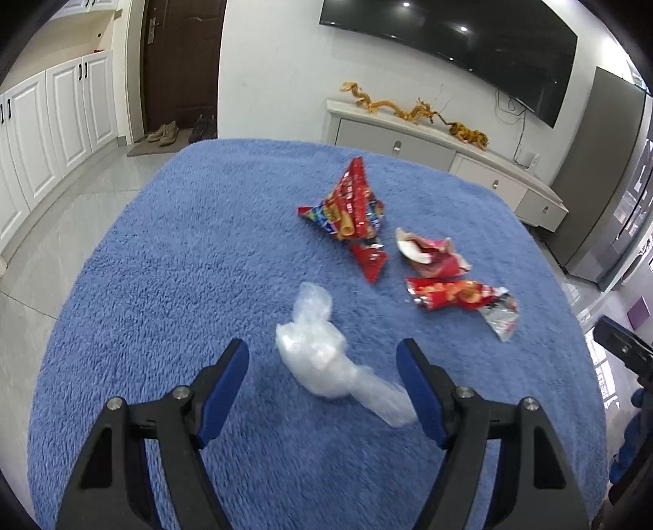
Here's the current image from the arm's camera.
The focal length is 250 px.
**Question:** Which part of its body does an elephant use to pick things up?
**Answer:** Its trunk

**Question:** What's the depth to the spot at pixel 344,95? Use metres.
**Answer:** Approx. 1.055 m.

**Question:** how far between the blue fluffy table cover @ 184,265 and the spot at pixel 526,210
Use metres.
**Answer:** Approx. 1.819 m.

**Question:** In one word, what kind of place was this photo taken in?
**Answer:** Home

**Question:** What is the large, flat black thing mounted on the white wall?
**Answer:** A television

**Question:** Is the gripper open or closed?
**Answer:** The gripper is open.

